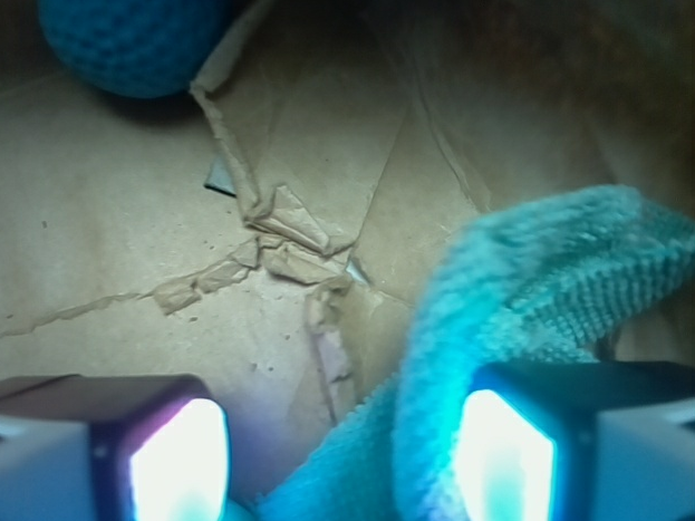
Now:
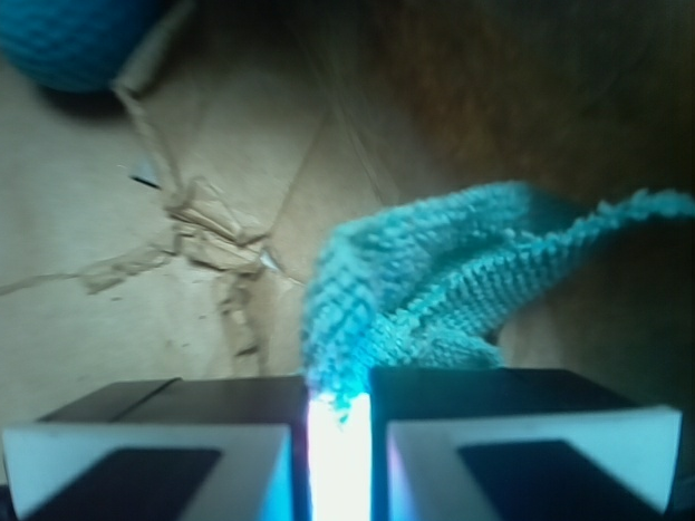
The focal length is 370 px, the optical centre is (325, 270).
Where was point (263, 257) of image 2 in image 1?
[350, 268]
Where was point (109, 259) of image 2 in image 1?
[186, 276]
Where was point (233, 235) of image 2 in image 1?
[319, 246]
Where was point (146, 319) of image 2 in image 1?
[228, 341]
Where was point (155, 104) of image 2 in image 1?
[230, 105]
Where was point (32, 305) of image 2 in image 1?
[105, 327]
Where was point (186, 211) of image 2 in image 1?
[267, 221]
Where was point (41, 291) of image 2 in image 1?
[114, 312]
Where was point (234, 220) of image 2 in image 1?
[320, 229]
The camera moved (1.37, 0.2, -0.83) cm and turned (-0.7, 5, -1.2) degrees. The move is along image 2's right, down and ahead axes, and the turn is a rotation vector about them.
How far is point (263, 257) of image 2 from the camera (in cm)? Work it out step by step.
Same point in image 1: (350, 268)
Lens distortion: small
With the camera's turn undone = (350, 268) rotated by (0.7, -5, 1.2) degrees = (318, 264)
Disparity in x = 318 − 263 = 55 px
Pixels from centre = 318 − 325 = -7 px
Depth = (focal length × move right − pixels from centre × move ahead) ÷ disparity = (370 × 1.37 − (-7) × (-0.83)) ÷ 55 = (506.9 − 5.81) ÷ 55 = 501.09 ÷ 55 = 9.1 cm
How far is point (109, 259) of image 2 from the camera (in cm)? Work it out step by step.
Same point in image 1: (186, 276)
Lens distortion: small
With the camera's turn undone = (186, 276) rotated by (0.7, -5, 1.2) degrees = (148, 268)
Disparity in x = 148 − 109 = 39 px
Pixels from centre = 148 − 325 = -177 px
Depth = (focal length × move right − pixels from centre × move ahead) ÷ disparity = (370 × 1.37 − (-177) × (-0.83)) ÷ 39 = (506.9 − 146.91) ÷ 39 = 359.99 ÷ 39 = 9.2 cm
